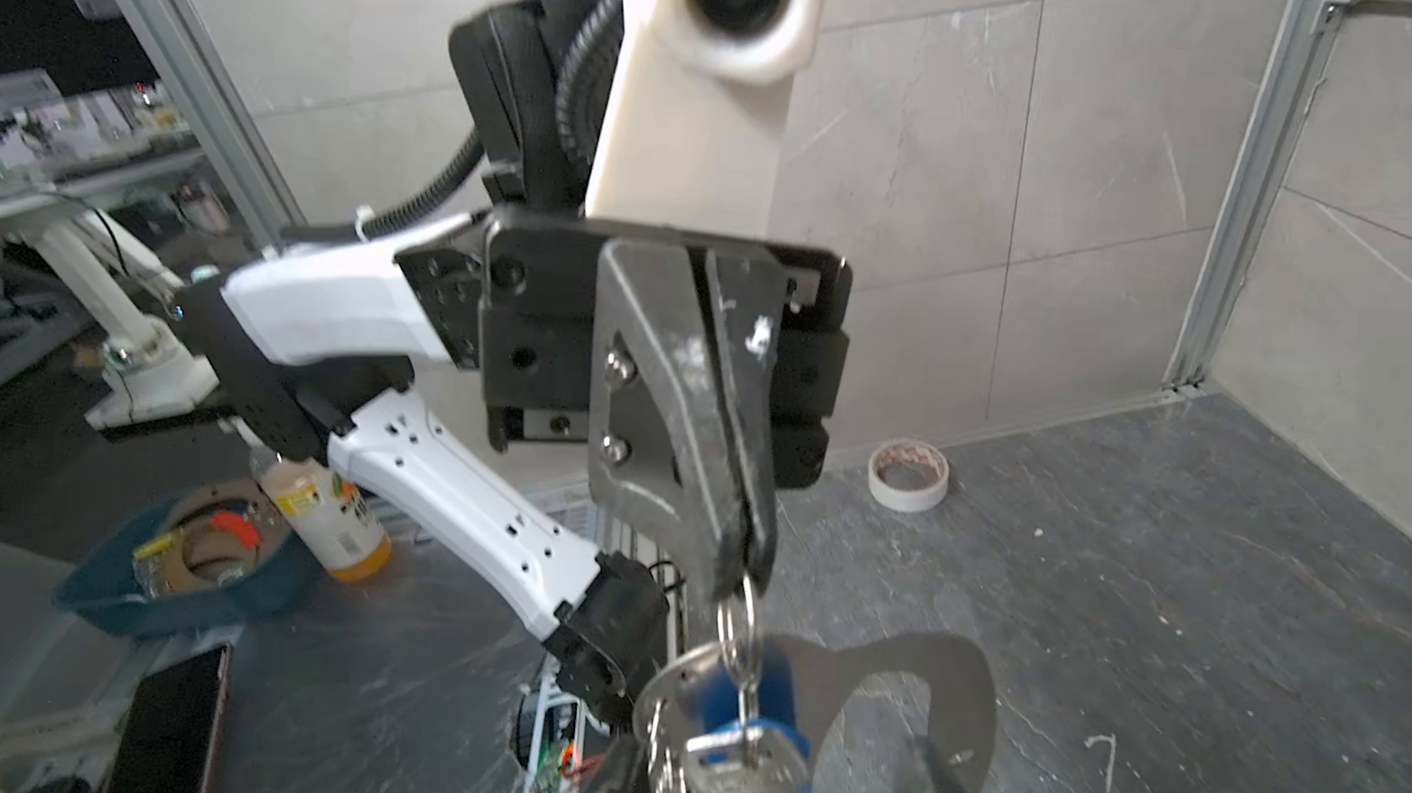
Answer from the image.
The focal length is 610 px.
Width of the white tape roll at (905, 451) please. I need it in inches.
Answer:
3.6 in
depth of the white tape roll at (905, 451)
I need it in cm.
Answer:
Somewhere near 73.3 cm.
